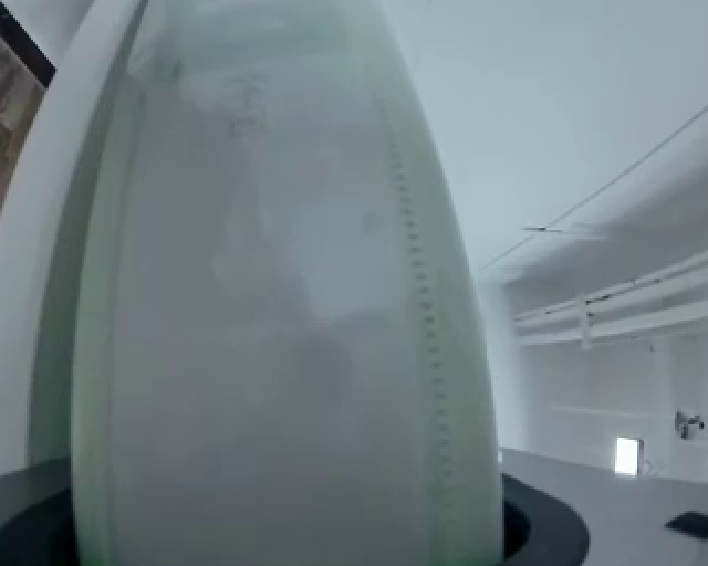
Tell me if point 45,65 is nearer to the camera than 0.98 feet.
no
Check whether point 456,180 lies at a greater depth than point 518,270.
no
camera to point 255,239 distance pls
0.3 feet
